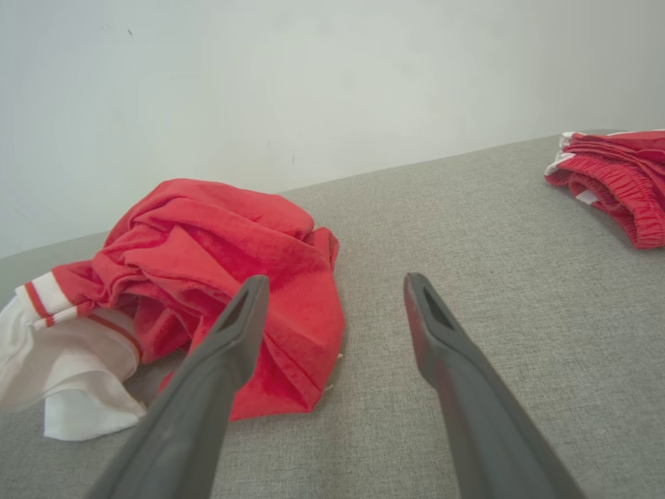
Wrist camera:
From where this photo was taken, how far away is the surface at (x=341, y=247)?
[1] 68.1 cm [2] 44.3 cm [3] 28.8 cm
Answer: 3
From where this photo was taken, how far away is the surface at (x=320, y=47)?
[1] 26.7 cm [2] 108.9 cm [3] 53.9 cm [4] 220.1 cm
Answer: 3
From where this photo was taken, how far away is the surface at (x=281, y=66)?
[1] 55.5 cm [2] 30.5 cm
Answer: 1
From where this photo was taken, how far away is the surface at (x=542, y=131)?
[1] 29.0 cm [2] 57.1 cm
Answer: 2
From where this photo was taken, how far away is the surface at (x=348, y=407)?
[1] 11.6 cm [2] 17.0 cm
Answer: 2
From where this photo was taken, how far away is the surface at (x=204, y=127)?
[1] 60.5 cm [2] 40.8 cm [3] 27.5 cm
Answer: 1
